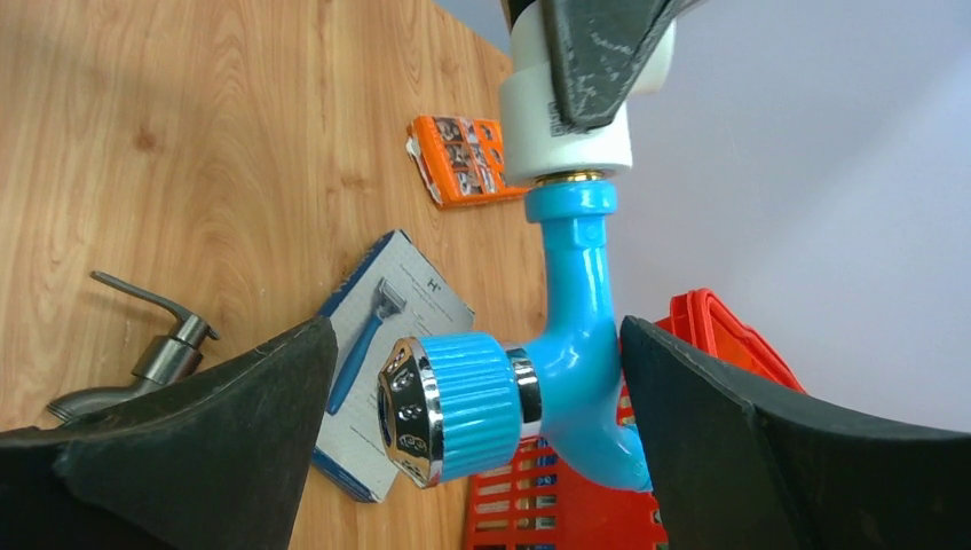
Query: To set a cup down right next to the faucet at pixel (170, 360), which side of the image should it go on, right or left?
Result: Left.
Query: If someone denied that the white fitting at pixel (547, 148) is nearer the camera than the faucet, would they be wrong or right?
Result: Wrong.
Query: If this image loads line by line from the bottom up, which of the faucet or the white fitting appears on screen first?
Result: The faucet.
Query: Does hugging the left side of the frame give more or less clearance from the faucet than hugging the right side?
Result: Less.
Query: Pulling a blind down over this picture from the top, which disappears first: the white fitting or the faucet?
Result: The white fitting.
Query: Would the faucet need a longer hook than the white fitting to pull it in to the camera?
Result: Yes.
